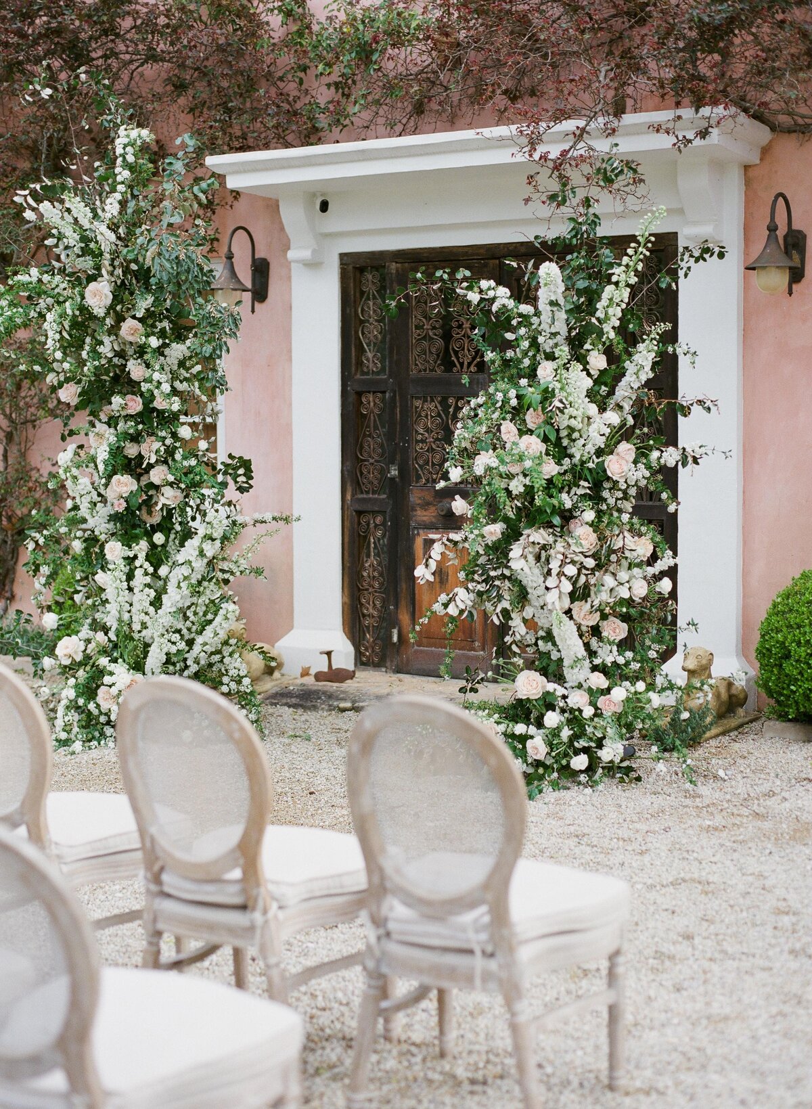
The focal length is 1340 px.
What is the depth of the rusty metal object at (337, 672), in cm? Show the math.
Opposite edges: (313, 673), (355, 673)
Physical span: about 24.1 cm
Apparent span = 355 - 313 = 42 px
Distance from the camera = focal length * physical span / apparent span = 1340 * 24.1 / 42 = 768.9 cm
